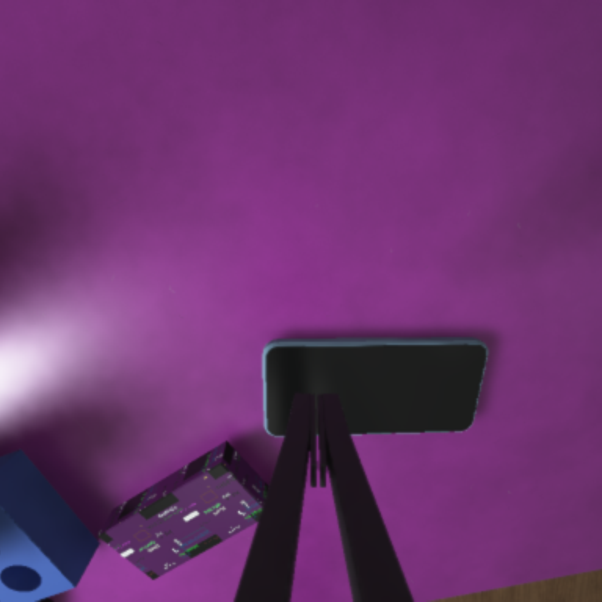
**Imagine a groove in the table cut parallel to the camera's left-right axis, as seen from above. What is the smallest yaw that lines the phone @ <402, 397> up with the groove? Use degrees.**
1

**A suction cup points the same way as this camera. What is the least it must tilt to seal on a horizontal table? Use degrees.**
17

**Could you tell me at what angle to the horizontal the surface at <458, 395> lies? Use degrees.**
0

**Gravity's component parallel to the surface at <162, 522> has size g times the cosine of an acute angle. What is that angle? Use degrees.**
90

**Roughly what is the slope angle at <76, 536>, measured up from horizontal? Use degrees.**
90

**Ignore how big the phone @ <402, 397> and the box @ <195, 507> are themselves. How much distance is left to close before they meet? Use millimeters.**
29

